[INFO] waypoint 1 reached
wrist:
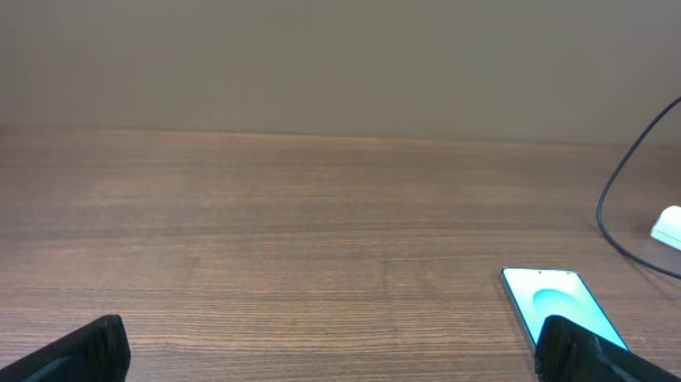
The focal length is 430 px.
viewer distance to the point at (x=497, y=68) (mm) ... 603
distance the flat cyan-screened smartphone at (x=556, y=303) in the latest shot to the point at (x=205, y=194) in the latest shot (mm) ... 360
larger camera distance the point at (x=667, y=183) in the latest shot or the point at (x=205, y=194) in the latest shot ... point at (x=667, y=183) in the latest shot
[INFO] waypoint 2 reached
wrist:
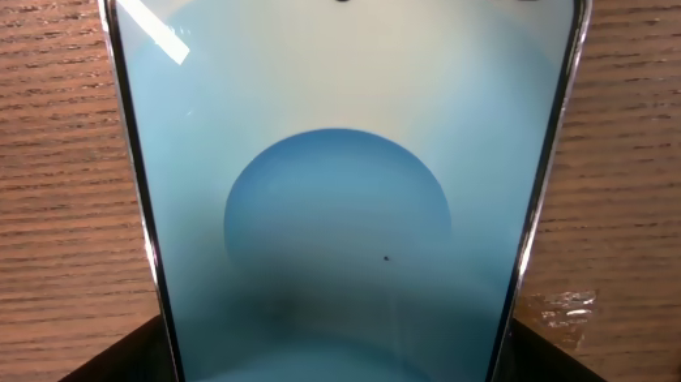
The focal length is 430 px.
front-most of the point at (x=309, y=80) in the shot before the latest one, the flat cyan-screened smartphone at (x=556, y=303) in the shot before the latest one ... flat cyan-screened smartphone at (x=556, y=303) in the shot before the latest one
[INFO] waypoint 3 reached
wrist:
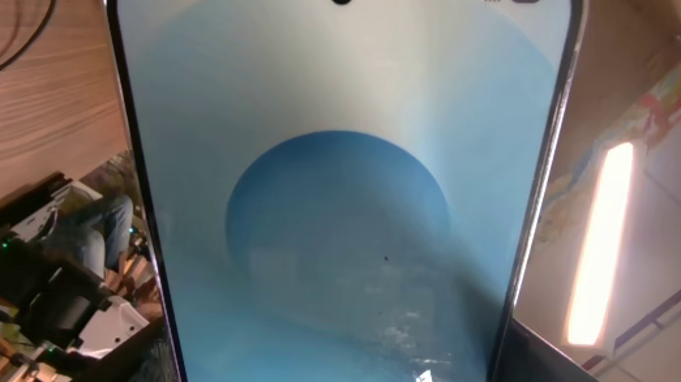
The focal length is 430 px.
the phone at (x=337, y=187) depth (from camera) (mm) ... 74
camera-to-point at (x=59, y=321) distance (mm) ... 454
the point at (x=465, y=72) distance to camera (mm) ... 65
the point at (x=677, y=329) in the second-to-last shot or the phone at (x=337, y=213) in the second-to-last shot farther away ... point at (x=677, y=329) in the second-to-last shot
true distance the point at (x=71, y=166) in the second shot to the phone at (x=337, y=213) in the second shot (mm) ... 53
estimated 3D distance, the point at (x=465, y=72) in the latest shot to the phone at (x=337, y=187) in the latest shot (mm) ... 28
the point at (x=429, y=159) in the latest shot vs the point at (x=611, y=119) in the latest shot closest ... point at (x=429, y=159) in the latest shot
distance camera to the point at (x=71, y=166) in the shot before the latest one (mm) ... 81
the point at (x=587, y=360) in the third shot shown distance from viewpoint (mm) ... 2823
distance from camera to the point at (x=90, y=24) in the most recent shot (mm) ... 405
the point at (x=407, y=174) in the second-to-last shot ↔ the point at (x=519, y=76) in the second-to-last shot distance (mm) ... 24
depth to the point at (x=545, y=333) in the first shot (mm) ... 94
